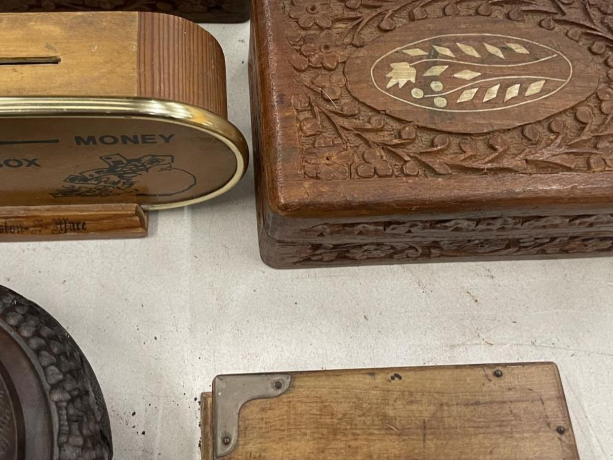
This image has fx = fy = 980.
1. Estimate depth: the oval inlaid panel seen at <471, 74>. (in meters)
I'd say 0.332 metres.
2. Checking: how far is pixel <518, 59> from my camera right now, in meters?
It's 0.335 metres away.
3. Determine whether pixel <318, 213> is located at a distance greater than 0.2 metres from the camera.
yes
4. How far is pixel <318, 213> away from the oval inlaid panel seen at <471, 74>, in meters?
It comes to 0.072 metres.
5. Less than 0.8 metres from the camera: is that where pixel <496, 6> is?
yes
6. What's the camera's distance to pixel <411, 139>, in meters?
Its depth is about 0.321 metres.
